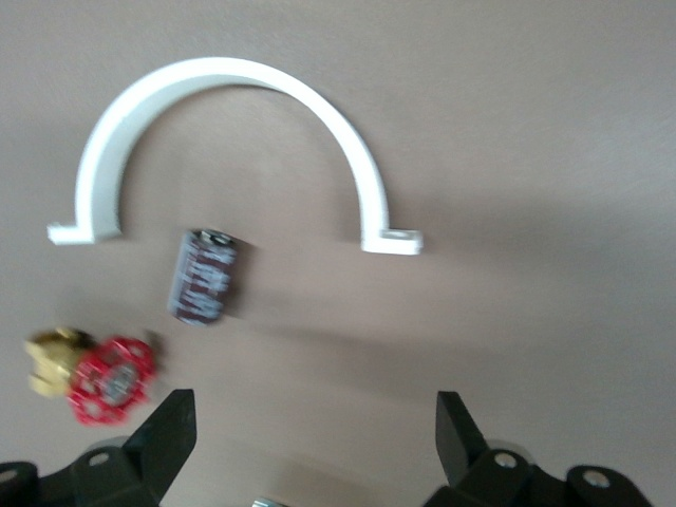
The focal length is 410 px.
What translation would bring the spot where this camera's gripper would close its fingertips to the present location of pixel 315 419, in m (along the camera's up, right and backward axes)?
(-0.039, -0.006, -0.091)

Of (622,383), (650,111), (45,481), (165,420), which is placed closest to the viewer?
(45,481)

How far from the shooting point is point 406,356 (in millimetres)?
238

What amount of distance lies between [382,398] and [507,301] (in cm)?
9.2

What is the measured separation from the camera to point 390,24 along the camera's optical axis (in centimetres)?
19.9

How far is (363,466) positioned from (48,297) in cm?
22.7

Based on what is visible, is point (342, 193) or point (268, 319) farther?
point (268, 319)

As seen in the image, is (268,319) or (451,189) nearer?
(451,189)

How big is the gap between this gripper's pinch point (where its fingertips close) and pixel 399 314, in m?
0.086

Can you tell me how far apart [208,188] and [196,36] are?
0.078 m

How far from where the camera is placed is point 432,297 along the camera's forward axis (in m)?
0.228

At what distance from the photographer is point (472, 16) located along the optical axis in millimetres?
194

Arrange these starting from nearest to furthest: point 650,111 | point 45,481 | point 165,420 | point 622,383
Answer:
point 45,481
point 165,420
point 650,111
point 622,383

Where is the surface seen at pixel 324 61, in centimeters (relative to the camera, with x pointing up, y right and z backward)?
(9.9, -0.8, -20.6)

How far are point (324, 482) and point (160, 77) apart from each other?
0.254 metres

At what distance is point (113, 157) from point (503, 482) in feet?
0.752

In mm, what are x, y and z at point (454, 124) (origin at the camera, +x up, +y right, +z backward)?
(68, 57, -206)

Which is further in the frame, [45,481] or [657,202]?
[657,202]

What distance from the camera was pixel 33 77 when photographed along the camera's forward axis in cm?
22.5

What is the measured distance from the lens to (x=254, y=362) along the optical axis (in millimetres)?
251

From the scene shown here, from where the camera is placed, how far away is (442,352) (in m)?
0.235

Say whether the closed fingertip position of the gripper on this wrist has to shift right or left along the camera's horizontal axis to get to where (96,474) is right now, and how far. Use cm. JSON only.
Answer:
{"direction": "left", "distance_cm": 4.9}

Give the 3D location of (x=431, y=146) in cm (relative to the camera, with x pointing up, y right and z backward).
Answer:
(5.7, 4.6, -20.9)

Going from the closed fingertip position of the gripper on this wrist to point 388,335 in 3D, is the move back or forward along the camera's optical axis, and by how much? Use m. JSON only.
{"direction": "forward", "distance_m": 0.072}

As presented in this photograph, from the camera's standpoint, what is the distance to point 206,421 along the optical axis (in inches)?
10.43

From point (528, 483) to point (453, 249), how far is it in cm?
13.7

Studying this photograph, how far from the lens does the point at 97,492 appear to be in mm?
89
